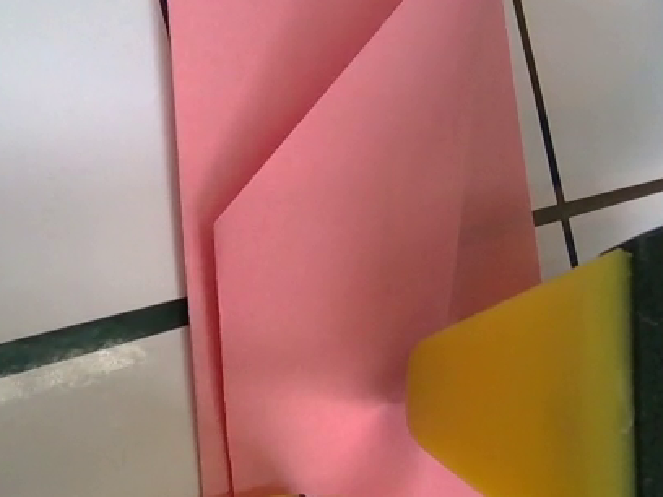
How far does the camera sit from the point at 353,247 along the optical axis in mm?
111

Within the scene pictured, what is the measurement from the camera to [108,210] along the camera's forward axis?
86 millimetres

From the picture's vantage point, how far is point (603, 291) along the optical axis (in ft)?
0.233

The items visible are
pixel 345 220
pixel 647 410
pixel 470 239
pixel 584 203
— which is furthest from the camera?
pixel 584 203

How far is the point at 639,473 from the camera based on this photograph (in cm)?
6.8

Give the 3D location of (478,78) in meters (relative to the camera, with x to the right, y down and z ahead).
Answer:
(0.033, -0.038, 0.149)

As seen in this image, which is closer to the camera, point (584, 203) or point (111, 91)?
point (111, 91)

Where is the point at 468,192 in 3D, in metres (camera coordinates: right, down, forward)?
(0.029, -0.012, 0.139)

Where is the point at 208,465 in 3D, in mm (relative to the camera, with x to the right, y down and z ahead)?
(-18, 31, 89)

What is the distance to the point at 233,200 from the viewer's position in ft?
0.325

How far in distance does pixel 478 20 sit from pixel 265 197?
76mm

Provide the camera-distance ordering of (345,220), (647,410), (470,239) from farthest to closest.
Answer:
(470,239)
(345,220)
(647,410)

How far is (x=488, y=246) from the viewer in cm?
14.1

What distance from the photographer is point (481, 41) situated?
15.2 cm

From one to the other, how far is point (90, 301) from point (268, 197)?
33mm

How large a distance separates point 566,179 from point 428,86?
0.189ft

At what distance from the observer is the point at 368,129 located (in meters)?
0.118

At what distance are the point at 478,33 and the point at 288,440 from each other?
0.101 meters

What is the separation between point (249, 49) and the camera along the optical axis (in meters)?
0.107

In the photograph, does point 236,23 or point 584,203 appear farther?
point 584,203

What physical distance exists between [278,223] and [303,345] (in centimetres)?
2.0

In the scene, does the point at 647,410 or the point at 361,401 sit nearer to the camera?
the point at 647,410
